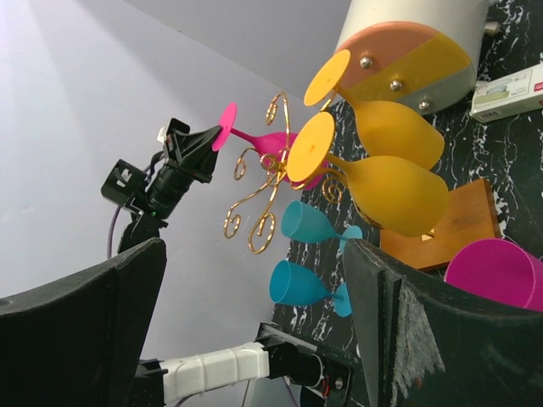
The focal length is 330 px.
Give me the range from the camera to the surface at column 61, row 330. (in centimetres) About 7.2 cm.
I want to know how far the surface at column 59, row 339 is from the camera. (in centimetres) Its depth is about 7.1 cm.
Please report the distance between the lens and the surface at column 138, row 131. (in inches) The camera is 34.9 in from the surface at column 138, row 131.
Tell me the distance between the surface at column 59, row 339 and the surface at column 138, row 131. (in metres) They're about 0.901 m apart.
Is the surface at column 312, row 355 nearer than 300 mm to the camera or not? No.
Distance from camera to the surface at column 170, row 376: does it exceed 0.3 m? Yes.
